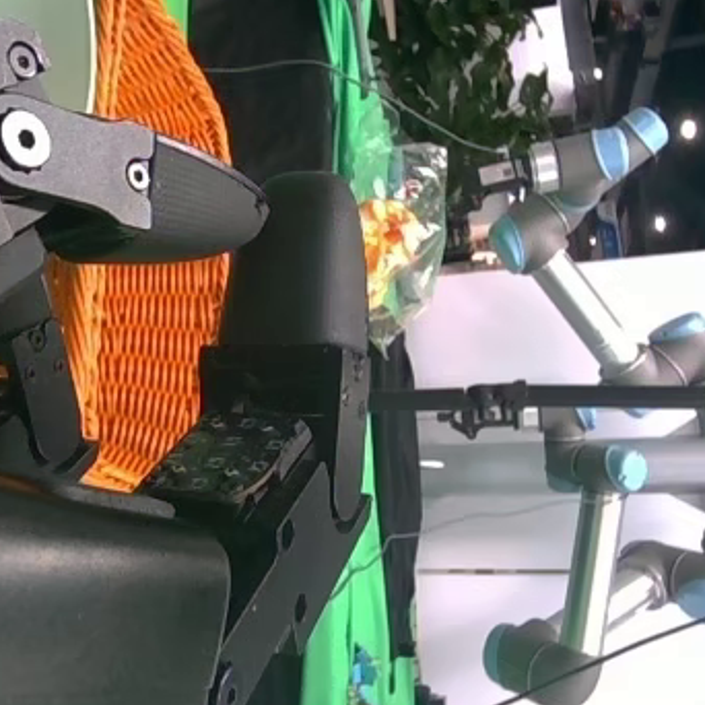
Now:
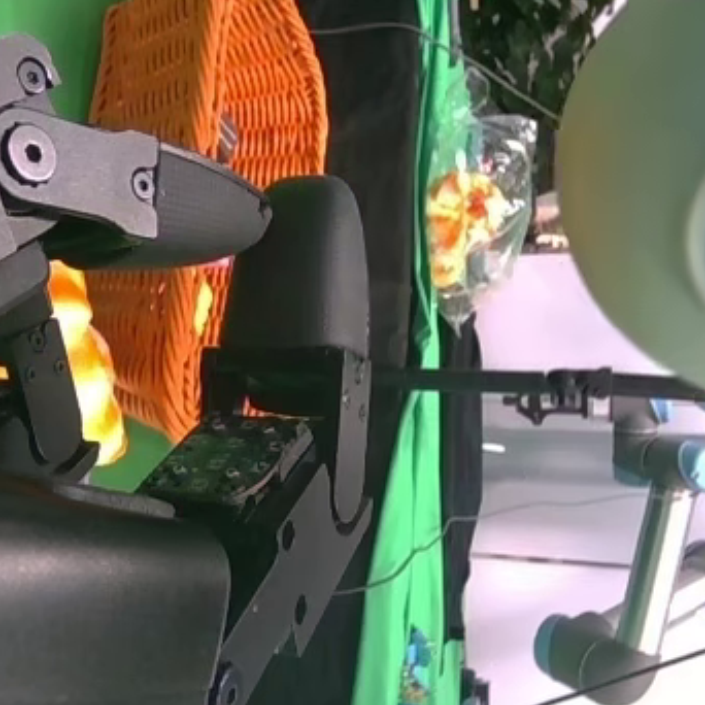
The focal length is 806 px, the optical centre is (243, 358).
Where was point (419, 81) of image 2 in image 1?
[331, 114]
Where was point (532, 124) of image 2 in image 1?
[443, 151]
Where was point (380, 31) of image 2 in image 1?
[291, 68]
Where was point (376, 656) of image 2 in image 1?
[320, 679]
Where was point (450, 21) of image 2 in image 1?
[359, 56]
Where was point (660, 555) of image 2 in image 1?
[596, 558]
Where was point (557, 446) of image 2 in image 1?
[492, 458]
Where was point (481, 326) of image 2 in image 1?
[411, 346]
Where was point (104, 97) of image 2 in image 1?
hidden
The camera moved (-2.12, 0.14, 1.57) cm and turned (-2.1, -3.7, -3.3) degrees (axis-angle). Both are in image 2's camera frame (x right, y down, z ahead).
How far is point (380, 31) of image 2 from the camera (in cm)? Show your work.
Match in image 1: (291, 68)
Lens distortion: small
With the camera's turn undone = (291, 68) rotated by (2.1, 3.7, 3.3) degrees = (362, 37)
Disparity in x = 362 - 380 = -18 px
Pixels from centre = 362 - 243 = 119 px
Depth = (focal length · move right - pixels from centre · move ahead) / disparity = (806 · (-2.12) - 119 · 1.57) / (-18) = (-1708.72 - 186.83) / (-18) = -1895.55 / (-18) = 105.3 cm
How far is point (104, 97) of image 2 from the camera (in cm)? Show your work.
Match in image 1: hidden, so can't triangulate
Depth by eye ≈ 42.0 cm
